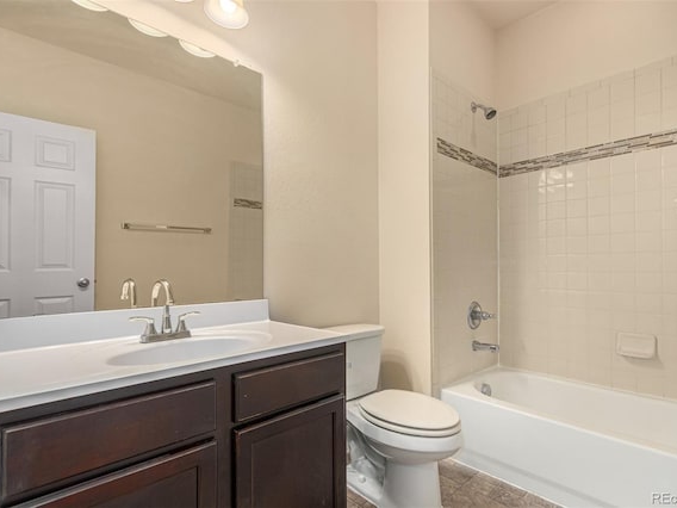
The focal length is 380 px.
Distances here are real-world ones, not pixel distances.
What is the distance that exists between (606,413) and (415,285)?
1264mm

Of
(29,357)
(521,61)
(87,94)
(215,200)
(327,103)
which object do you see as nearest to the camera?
(29,357)

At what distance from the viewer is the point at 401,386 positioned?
7.16 ft

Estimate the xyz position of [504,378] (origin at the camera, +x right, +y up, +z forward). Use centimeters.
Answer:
(106, -79, 242)

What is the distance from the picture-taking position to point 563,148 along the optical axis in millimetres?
2340

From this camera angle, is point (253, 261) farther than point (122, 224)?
Yes

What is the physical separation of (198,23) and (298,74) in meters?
0.51

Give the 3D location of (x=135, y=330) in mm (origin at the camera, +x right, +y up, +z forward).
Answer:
(-700, -266, 1339)

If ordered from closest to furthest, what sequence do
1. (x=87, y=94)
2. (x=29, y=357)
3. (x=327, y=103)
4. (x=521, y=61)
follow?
(x=29, y=357) → (x=87, y=94) → (x=327, y=103) → (x=521, y=61)

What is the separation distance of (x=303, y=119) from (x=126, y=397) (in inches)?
58.1

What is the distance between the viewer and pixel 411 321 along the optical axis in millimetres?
2143

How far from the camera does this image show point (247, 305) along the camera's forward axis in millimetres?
1643

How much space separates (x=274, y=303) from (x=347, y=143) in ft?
3.24

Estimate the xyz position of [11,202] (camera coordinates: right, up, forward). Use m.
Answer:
(-0.97, 0.15, 1.16)

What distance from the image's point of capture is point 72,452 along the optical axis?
78 centimetres

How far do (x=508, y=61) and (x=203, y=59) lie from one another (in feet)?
6.84

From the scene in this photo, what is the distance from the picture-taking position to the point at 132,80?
1399mm

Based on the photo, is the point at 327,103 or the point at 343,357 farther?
the point at 327,103

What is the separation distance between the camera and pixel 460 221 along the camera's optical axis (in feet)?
7.51

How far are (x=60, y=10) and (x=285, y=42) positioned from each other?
895mm

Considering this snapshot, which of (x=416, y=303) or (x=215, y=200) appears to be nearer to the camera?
(x=215, y=200)

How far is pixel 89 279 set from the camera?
4.22 ft

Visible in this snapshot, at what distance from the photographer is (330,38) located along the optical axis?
2.05 meters
